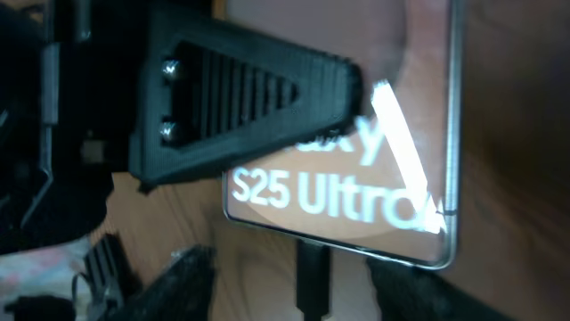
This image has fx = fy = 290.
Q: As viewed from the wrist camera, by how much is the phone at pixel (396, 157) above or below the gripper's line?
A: Approximately 1.6 inches up.
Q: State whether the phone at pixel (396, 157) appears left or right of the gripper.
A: Right!
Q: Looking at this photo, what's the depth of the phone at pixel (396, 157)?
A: Close to 3.0 inches.
